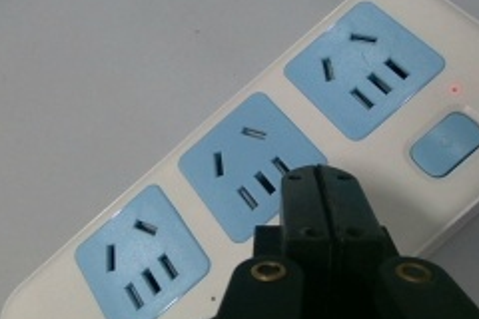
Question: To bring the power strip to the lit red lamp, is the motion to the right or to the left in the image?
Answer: right

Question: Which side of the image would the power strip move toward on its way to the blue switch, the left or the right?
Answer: right

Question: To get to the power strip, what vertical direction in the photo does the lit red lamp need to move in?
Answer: down

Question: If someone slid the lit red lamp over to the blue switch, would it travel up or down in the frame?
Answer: down

